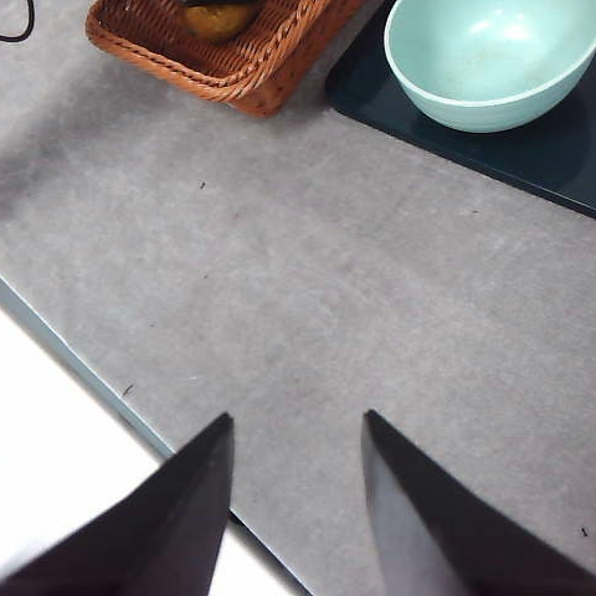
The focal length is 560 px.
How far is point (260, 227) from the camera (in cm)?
38.9
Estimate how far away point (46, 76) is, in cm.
54.5
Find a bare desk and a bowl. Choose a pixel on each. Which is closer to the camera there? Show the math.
Bare desk: at (386, 312), depth ≈ 33.4 cm
Bowl: at (496, 57), depth ≈ 37.3 cm
Compare the depths: 33.4 < 37.3
Closer to the camera: bare desk
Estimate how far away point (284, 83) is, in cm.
40.5
